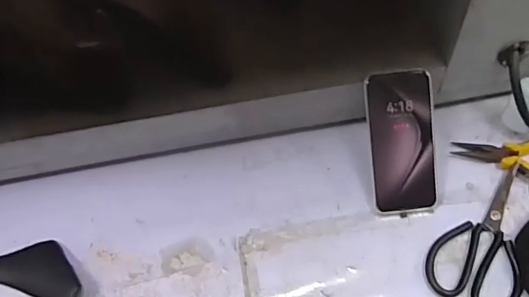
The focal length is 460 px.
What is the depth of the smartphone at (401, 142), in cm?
53.9
